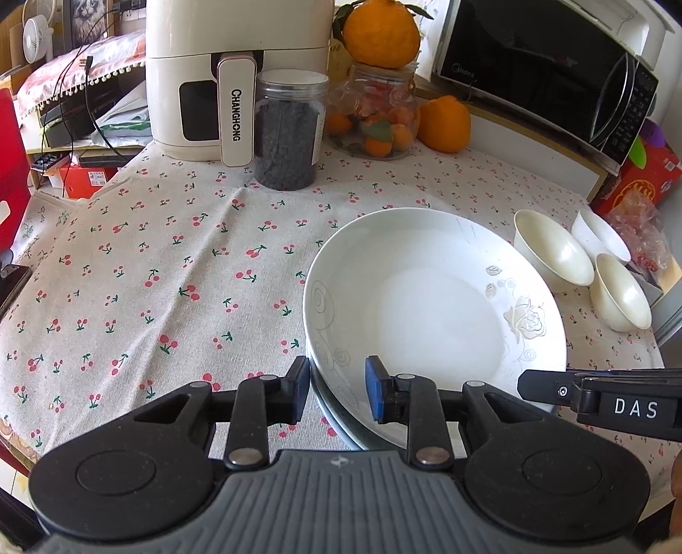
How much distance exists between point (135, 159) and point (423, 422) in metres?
0.391

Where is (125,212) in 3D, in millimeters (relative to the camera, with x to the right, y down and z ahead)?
(-197, -72, 240)

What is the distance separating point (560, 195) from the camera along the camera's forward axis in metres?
0.437

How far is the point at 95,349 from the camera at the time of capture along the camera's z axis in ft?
0.517

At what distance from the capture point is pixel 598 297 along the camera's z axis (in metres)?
0.243

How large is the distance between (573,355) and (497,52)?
407 millimetres

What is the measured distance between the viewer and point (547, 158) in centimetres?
44.9

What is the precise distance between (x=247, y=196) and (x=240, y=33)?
0.157 meters

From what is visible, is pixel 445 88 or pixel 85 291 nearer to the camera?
pixel 85 291

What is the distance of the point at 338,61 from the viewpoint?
355 millimetres

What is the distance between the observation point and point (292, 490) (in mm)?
50

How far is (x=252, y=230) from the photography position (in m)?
0.247

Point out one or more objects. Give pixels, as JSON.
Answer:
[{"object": "white plate", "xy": [439, 307]}]

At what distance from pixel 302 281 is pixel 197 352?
8.7 cm

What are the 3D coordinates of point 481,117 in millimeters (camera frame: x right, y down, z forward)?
(236, -284, 431)

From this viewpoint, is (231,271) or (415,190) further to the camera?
(415,190)

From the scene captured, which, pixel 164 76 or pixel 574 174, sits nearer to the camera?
pixel 164 76

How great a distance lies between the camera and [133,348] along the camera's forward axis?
0.164 metres
